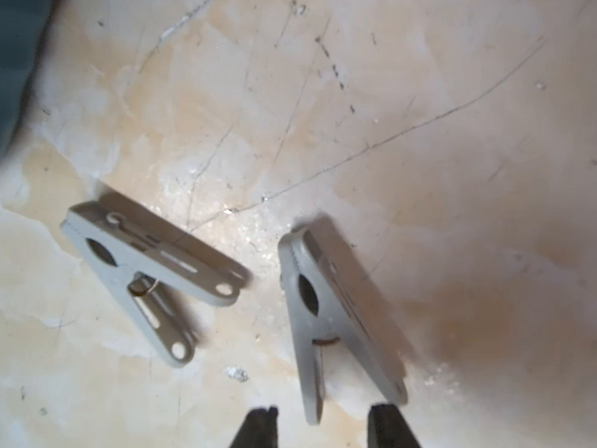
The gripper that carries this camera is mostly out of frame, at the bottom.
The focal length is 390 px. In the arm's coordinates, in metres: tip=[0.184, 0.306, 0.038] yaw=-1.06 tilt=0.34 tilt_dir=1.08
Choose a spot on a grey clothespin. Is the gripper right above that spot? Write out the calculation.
Grey clothespin: at (324, 317)
Going straight down, the gripper lands at: (350, 374)
Offset right in the image ≈ -0.006 m
Offset up in the image ≈ 0.022 m
Image right, in the arm's axes = (cos(yaw), sin(yaw)) = (cos(-1.06), sin(-1.06)) = (0.489, -0.872)
Image up, in the arm's axes = (-sin(yaw), cos(yaw)) = (0.872, 0.489)
Move = offset right × image right + offset up × image up = -0.006 × (0.489, -0.872) + 0.022 × (0.872, 0.489) = (0.016, 0.016) m
Goal = tip + move = (0.184, 0.306) + (0.016, 0.016) = (0.200, 0.322) m
Length of the move = √(0.016² + 0.016²) = 0.023 m
Lined up (within 0.02 m)? 0.023 ≥ 0.02, so no
